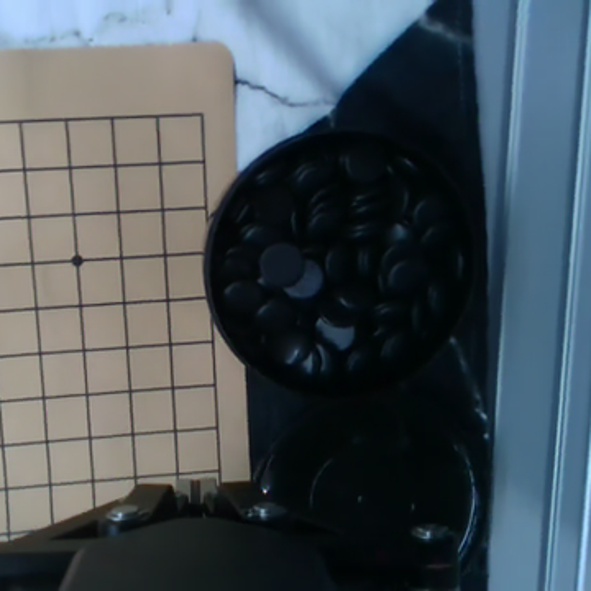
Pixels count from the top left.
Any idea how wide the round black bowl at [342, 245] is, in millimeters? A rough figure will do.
125 millimetres
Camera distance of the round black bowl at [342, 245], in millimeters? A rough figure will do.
351 millimetres
